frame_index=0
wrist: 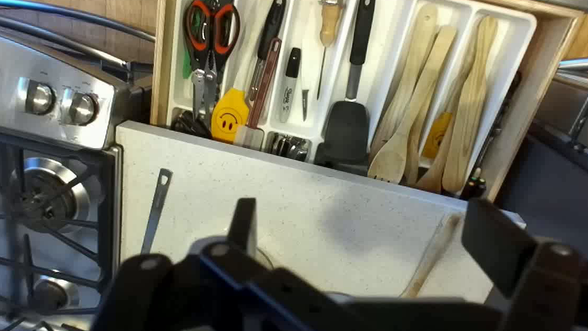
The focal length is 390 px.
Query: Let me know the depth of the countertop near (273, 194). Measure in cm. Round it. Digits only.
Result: 63
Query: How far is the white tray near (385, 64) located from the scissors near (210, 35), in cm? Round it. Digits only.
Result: 30
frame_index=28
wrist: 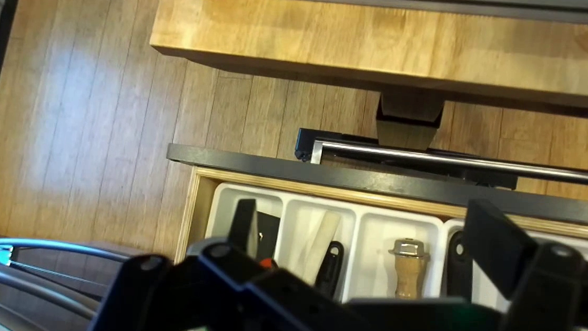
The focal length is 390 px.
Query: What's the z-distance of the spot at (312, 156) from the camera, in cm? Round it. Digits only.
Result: 47
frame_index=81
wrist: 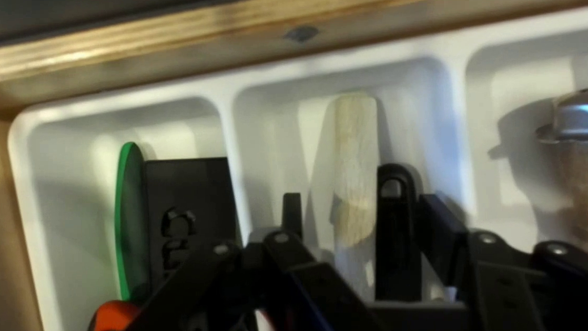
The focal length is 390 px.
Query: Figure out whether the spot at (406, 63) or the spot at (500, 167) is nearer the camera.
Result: spot at (406, 63)
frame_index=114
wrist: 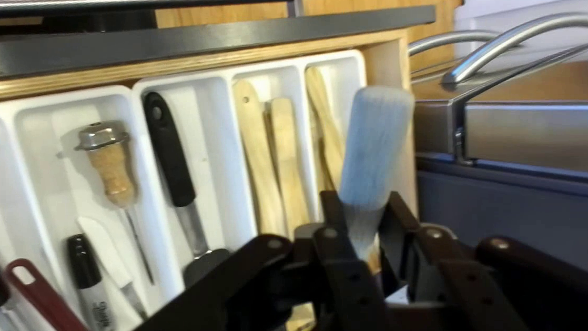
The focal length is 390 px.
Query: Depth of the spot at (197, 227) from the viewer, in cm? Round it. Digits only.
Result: 42
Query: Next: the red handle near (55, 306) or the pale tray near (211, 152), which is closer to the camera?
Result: red handle
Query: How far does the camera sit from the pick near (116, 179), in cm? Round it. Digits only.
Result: 36
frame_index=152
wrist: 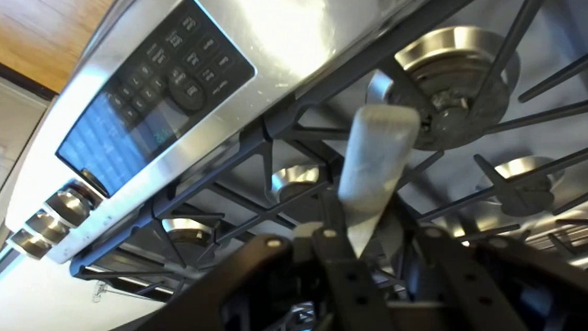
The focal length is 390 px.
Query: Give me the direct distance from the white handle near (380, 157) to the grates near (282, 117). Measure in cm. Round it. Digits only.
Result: 23
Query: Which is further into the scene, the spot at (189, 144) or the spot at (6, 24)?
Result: spot at (6, 24)
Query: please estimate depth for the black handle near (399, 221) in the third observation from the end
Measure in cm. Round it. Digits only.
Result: 18
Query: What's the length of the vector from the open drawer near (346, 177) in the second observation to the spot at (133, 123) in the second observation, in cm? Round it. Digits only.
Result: 143
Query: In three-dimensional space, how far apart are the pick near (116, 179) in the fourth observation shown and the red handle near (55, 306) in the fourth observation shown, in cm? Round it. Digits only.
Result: 12
